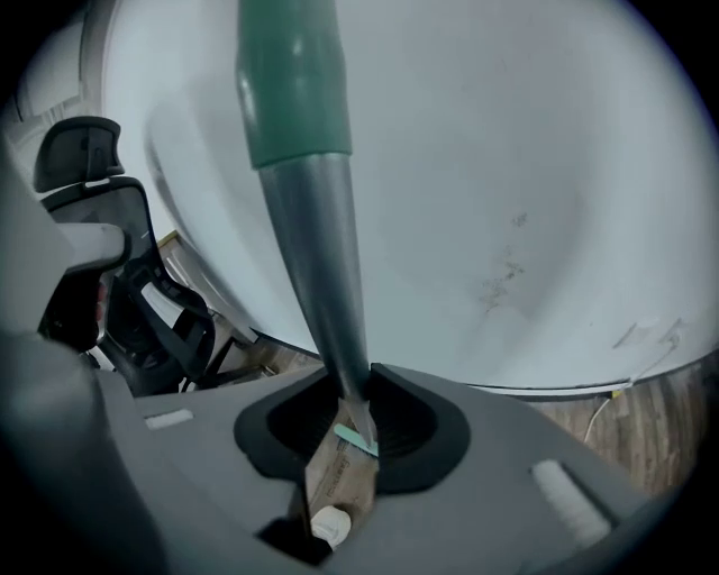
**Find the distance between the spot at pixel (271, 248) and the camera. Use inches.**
13.0 in

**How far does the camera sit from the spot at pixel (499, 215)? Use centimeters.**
14.7 cm

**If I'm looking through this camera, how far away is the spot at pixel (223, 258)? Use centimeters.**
45.6 cm

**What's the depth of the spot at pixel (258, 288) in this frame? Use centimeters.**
47.7 cm

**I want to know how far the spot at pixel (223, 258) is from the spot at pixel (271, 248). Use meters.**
0.277 m

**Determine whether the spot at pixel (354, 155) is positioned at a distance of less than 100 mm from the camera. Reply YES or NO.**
NO

